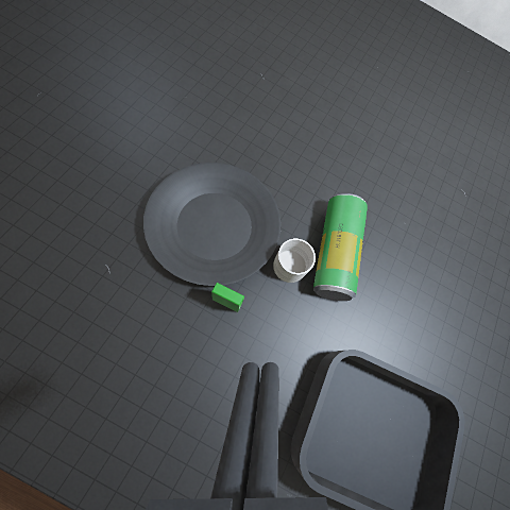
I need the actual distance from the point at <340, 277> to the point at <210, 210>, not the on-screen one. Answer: Around 19 centimeters
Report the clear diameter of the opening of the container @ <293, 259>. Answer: Around 4 centimeters
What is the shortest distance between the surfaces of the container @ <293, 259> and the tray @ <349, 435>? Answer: Around 10 centimeters
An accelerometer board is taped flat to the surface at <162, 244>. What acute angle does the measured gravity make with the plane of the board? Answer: Around 63 degrees
